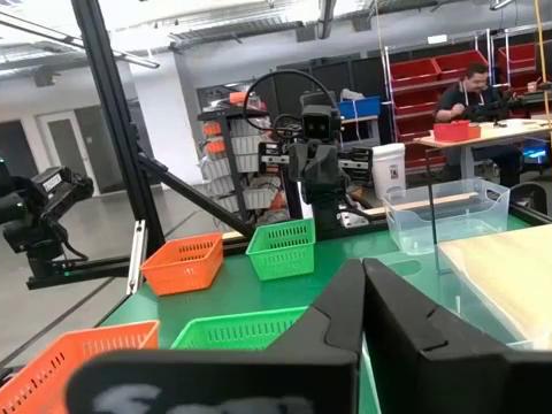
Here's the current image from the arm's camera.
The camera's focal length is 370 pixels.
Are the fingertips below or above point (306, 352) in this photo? In the photo, the fingertips are above point (306, 352).
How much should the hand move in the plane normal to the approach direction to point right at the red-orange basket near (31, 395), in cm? The alignment correction needed for the red-orange basket near (31, 395) in the end effector's frame is 29.8 centimeters to the left and 24.3 centimeters down.
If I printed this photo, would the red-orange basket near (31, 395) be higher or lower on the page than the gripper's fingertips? The red-orange basket near (31, 395) is lower in the photo.
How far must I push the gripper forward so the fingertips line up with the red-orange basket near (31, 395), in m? That'd be 0.177 meters.
